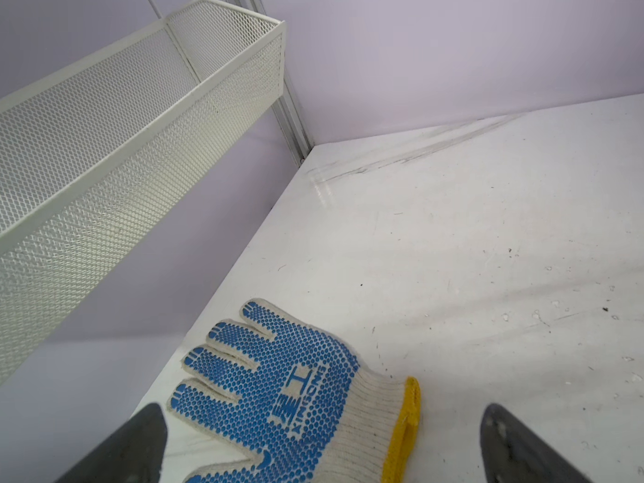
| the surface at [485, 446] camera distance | 0.092 m |
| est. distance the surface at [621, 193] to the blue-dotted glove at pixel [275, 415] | 0.323 m |
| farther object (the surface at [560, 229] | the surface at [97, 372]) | the surface at [97, 372] |
